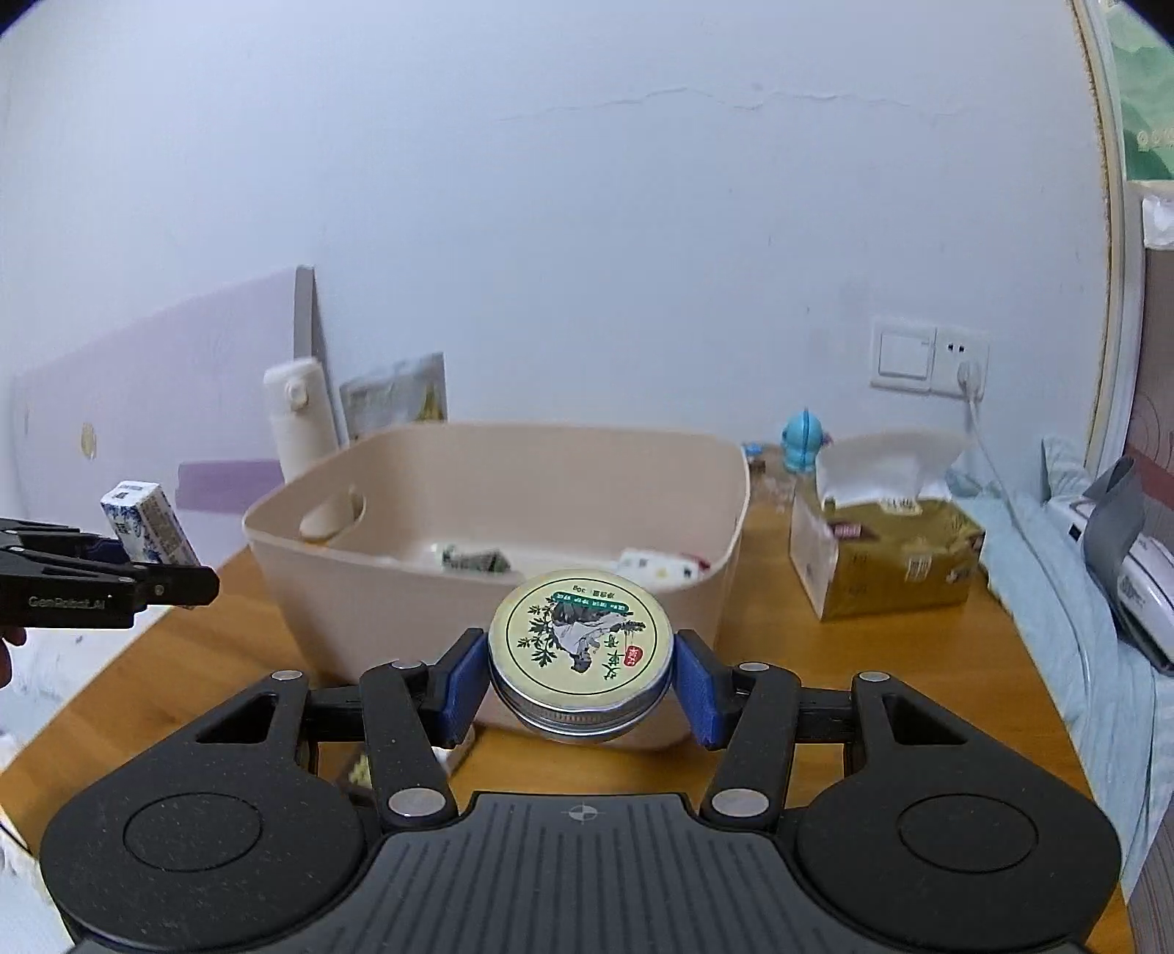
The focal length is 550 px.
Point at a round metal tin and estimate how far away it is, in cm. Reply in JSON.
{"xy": [580, 647], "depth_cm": 12.5}
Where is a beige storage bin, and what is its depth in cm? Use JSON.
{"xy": [564, 498], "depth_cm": 43.7}
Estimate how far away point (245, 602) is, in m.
0.432
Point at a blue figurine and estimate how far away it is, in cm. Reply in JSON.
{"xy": [805, 439], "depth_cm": 58.3}
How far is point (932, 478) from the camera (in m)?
0.368
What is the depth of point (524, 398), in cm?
74.3
